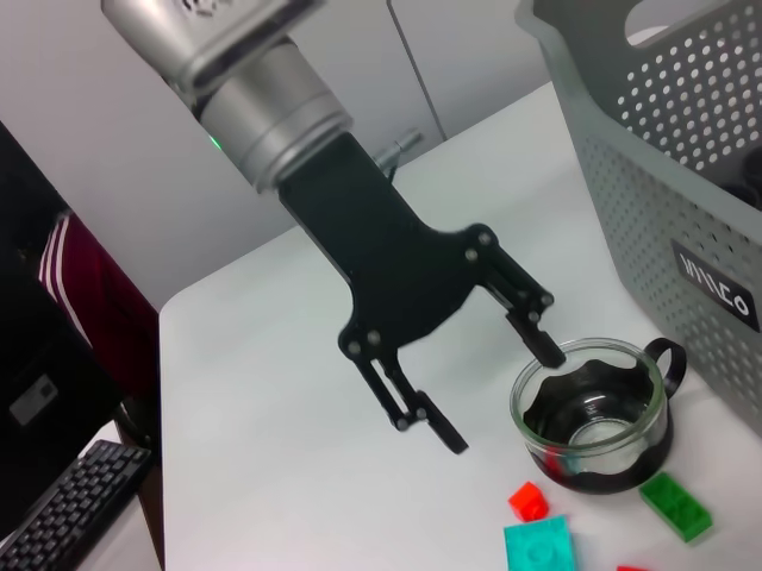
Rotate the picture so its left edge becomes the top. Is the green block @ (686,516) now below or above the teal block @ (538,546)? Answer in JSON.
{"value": "below"}
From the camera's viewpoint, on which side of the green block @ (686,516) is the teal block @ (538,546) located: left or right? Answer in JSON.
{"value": "left"}
